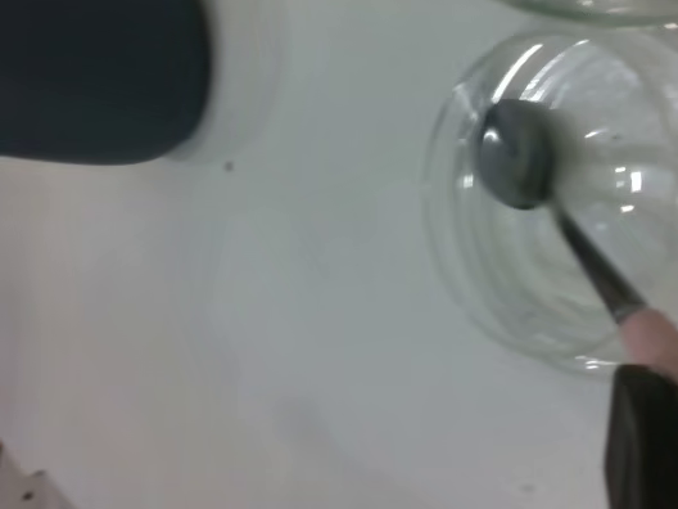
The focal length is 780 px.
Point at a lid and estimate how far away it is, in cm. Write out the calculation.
Pixel: (674, 184)
Edge pixels: (602, 30), (610, 367)
Apparent span = sqrt((610 - 602)^2 + (367 - 30)^2) = 337 px
Physical span ≈ 8.2 cm
Depth = focal length * physical span / apparent span = 780 * 8.2 / 337 = 19.0 cm
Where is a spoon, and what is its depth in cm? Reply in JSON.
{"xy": [518, 158], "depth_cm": 20.2}
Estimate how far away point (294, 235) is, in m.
0.294
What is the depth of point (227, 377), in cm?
33.9
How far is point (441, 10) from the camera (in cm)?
22.9
